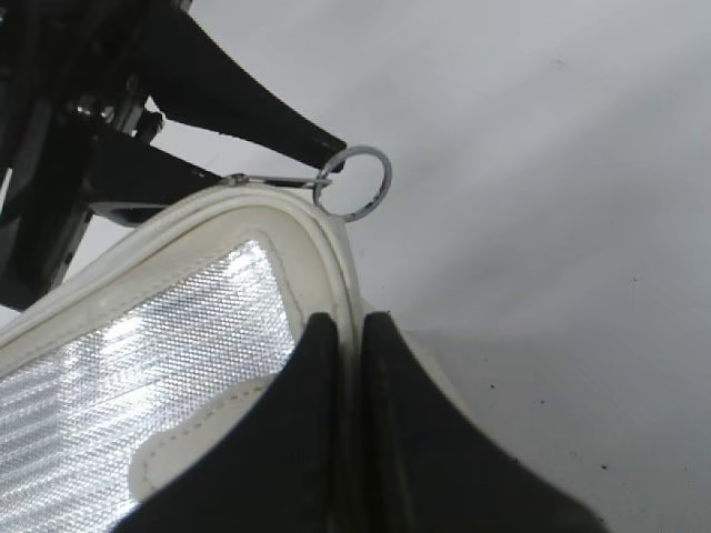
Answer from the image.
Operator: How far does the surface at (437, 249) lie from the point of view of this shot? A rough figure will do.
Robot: 26 centimetres
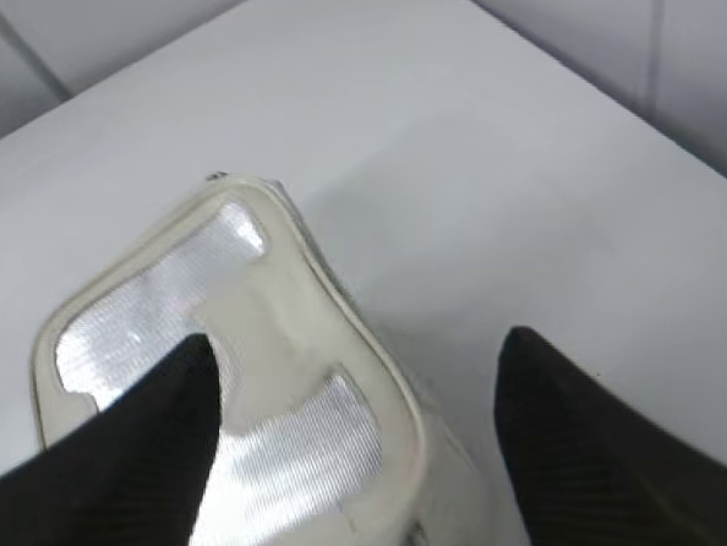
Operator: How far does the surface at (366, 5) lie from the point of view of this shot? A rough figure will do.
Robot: 61 centimetres
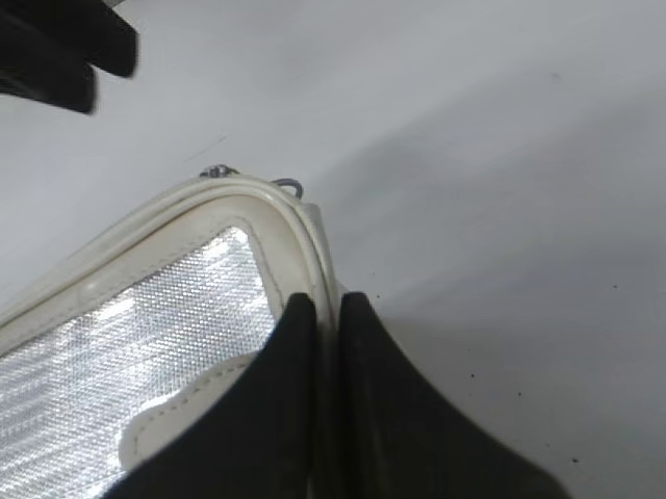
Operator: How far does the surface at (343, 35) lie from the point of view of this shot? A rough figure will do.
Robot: 35 centimetres
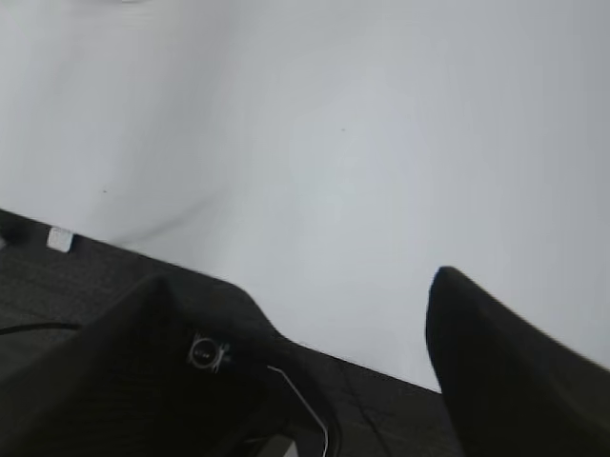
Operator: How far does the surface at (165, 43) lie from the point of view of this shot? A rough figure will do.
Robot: 39 centimetres
